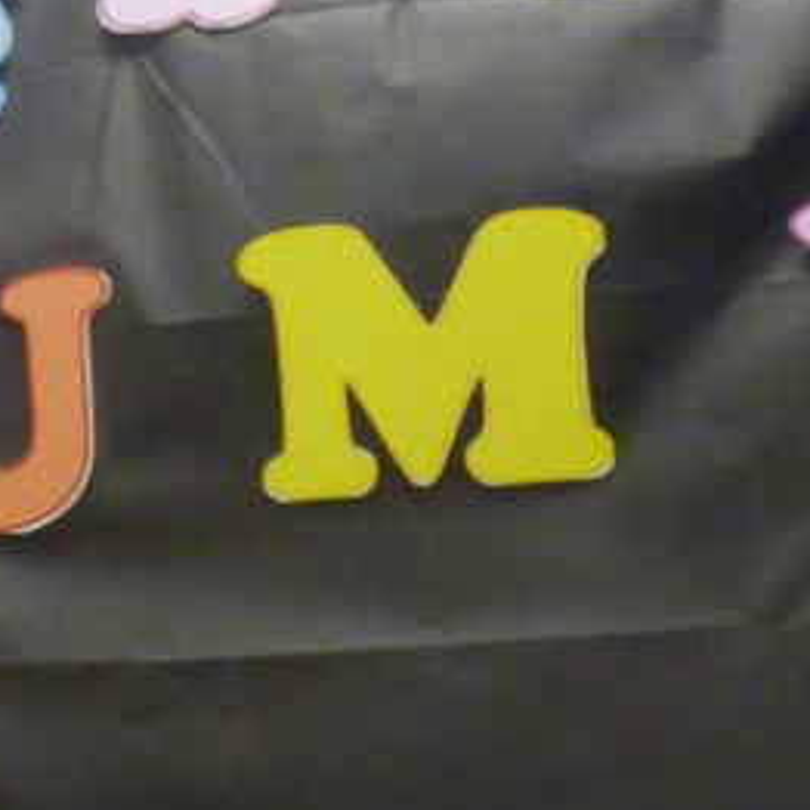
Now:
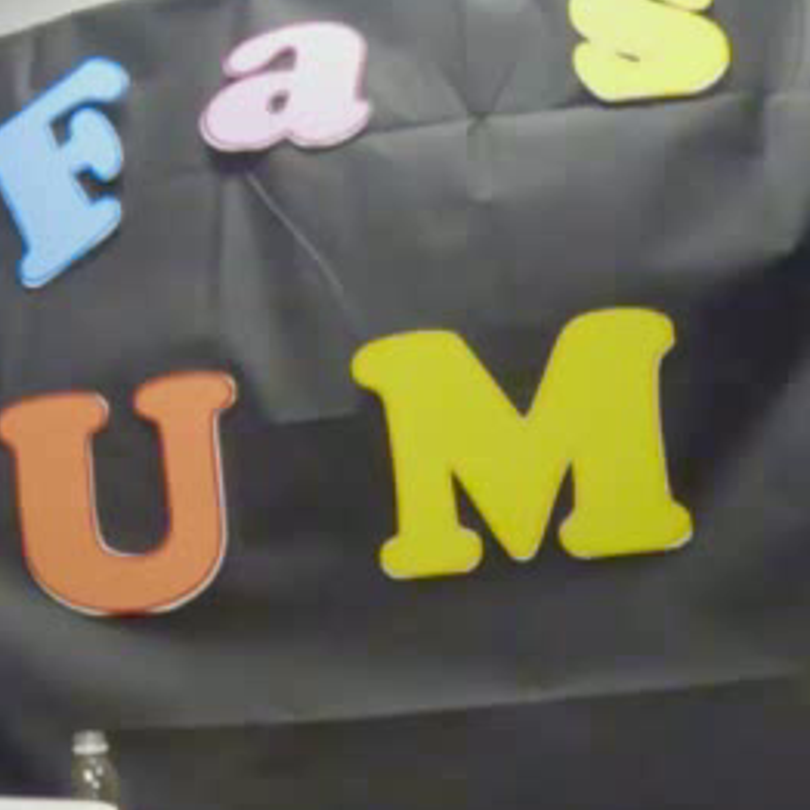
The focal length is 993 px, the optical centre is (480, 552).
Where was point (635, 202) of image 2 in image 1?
[569, 95]
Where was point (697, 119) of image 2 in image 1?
[645, 12]
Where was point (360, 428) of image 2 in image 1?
[245, 331]
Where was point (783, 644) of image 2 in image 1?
[714, 592]
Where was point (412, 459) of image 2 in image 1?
[302, 366]
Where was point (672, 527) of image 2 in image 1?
[592, 454]
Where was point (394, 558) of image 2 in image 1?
[277, 478]
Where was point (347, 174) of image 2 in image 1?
[250, 57]
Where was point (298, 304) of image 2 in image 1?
[185, 195]
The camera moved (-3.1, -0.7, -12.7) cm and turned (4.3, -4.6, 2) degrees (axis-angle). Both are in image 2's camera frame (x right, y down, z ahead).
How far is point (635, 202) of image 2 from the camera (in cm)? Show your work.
Same point in image 1: (569, 95)
Lens distortion: too large to triangulate
Estimated depth ≈ 107.0 cm
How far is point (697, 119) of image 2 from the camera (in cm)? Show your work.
Same point in image 1: (645, 12)
Lens distortion: too large to triangulate
Estimated depth ≈ 105.9 cm
